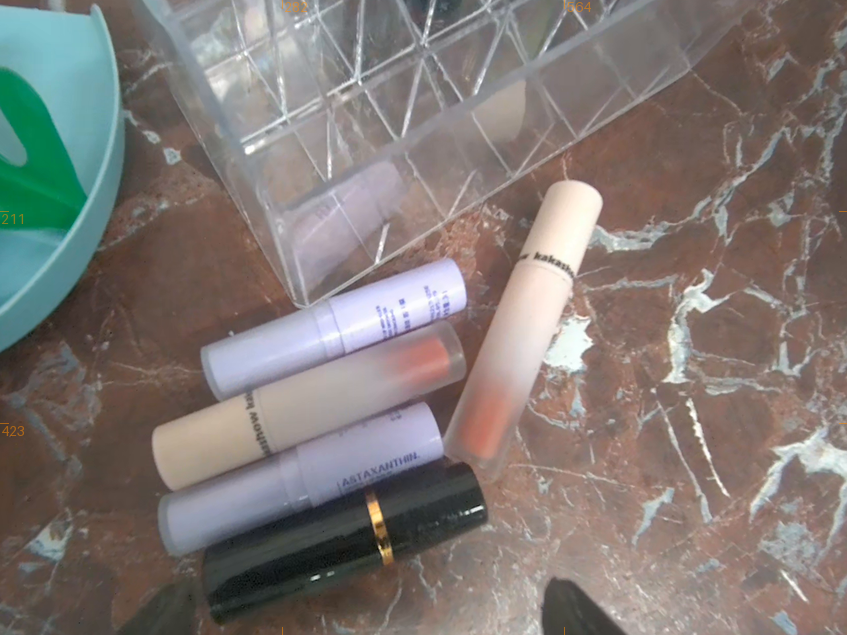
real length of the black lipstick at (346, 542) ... 7.9 centimeters
